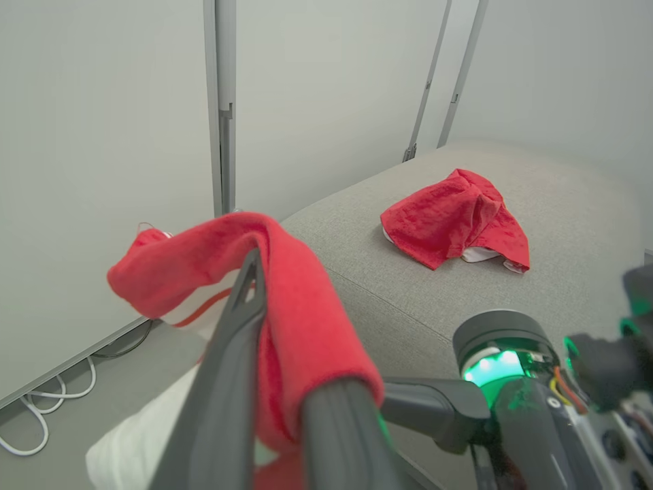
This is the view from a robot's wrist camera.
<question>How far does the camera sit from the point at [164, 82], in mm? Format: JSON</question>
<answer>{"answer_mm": 533}</answer>
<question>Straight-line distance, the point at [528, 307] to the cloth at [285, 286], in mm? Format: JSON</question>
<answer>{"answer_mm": 457}</answer>
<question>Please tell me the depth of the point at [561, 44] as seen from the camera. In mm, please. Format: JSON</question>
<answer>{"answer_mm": 1116}</answer>
